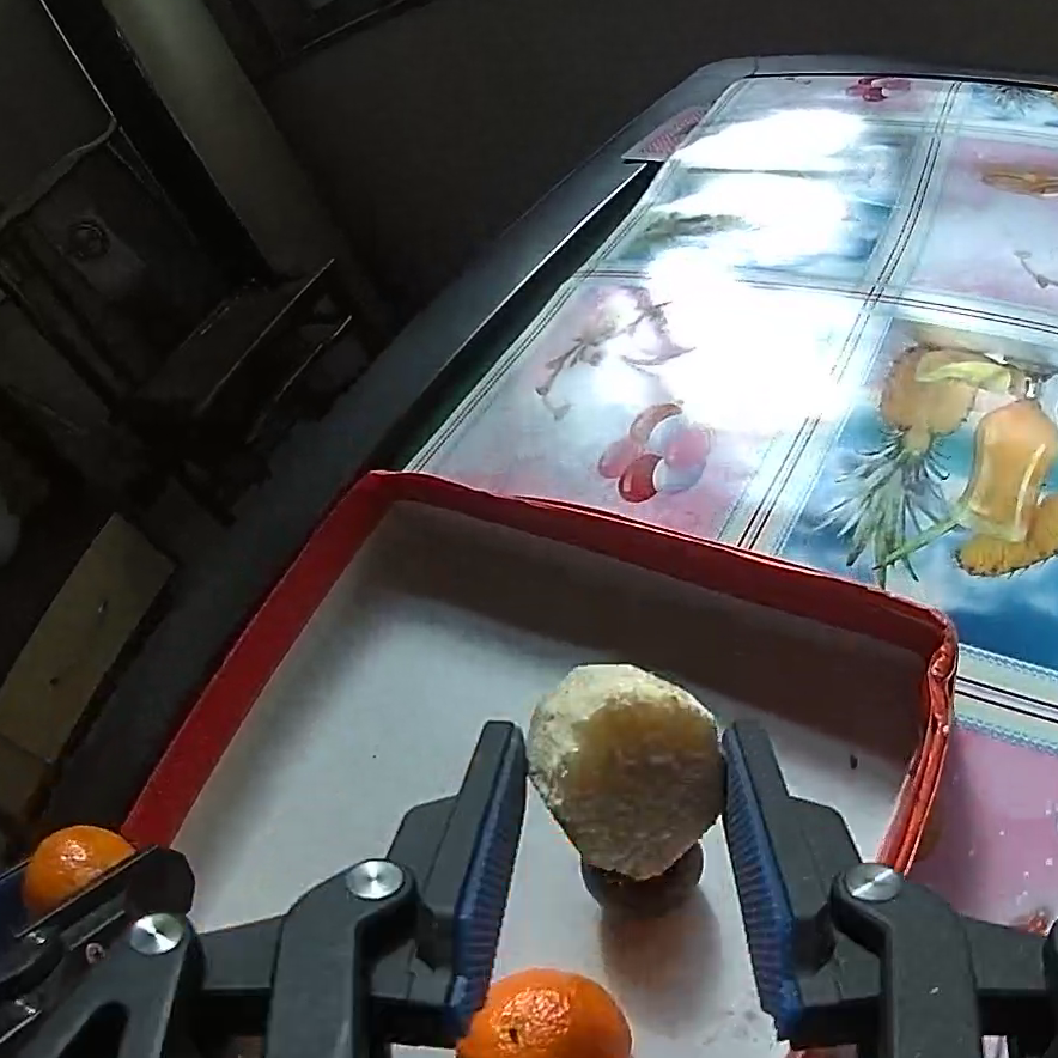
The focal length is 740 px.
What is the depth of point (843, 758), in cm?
16.4
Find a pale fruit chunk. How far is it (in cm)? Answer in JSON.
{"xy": [622, 752], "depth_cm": 10.5}
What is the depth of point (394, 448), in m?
0.30
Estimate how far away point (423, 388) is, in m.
0.31
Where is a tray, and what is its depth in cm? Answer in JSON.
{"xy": [436, 606], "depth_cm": 23.1}
